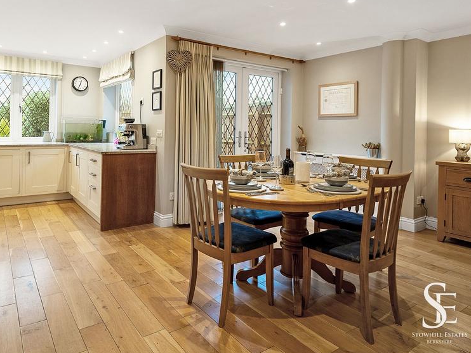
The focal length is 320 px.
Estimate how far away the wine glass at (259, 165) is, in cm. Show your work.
Edges: (261, 150), (259, 180)
True size ≈ 25.1 cm
Size in pixels = √((261 − 259)² + (180 − 150)²) = 30 px
Depth = focal length × true size ÷ size in pixels = 320 × 25.1 ÷ 30 = 267.7 cm
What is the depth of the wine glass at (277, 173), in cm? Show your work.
Edges: (274, 155), (276, 190)
True size ≈ 29.4 cm
Size in pixels = √((276 − 274)² + (190 − 155)²) = 35 px
Depth = focal length × true size ÷ size in pixels = 320 × 29.4 ÷ 35 = 268.8 cm
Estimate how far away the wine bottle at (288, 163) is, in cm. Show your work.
Edges: (288, 148), (287, 176)
True size ≈ 21.9 cm
Size in pixels = √((288 − 287)² + (176 − 148)²) = 28 px
Depth = focal length × true size ÷ size in pixels = 320 × 21.9 ÷ 28 = 250.3 cm
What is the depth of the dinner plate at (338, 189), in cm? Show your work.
Edges: (312, 187), (359, 189)
True size ≈ 31.8 cm
Size in pixels = √((359 − 312)² + (189 − 187)²) = 47 px
Depth = focal length × true size ÷ size in pixels = 320 × 31.8 ÷ 47 = 216.5 cm
